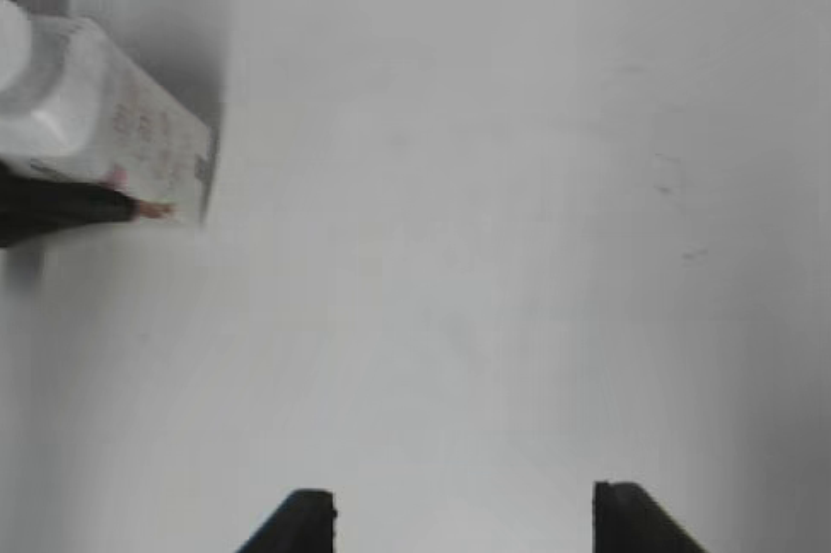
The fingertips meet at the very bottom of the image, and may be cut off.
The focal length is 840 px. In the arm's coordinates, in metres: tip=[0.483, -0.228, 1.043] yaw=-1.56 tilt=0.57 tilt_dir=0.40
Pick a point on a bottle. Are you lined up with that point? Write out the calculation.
Bottle: pixel (91, 104)
Spot straight below the gripper: (591, 480)
Offset right in the image ≈ -0.179 m
Offset up in the image ≈ 0.148 m
Image right, in the arm's axes = (cos(yaw), sin(yaw)) = (cos(-1.56), sin(-1.56)) = (0.011, -1.000)
Image up, in the arm's axes = (-sin(yaw), cos(yaw)) = (1.000, 0.011)
Move = offset right × image right + offset up × image up = -0.179 × (0.011, -1.000) + 0.148 × (1.000, 0.011) = (0.146, 0.181) m
Goal = tip + move = (0.483, -0.228) + (0.146, 0.181) = (0.629, -0.047) m
Distance to move = √(0.146² + 0.181²) = 0.233 m
Lined up (within 0.02 m)? 0.233 ≥ 0.02, so no
